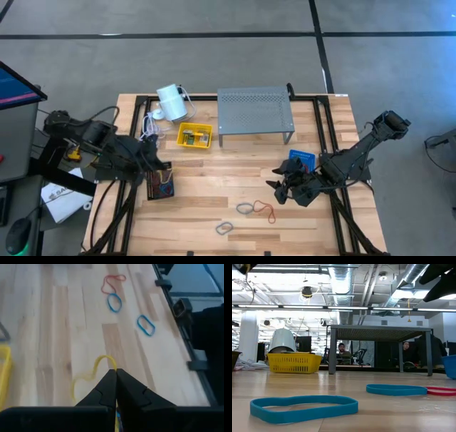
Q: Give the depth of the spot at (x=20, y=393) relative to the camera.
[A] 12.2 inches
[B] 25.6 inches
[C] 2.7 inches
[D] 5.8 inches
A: [A] 12.2 inches
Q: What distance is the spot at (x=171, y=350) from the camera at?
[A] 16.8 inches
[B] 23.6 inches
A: [A] 16.8 inches
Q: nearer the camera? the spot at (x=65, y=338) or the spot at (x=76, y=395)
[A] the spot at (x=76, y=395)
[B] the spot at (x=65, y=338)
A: [A] the spot at (x=76, y=395)
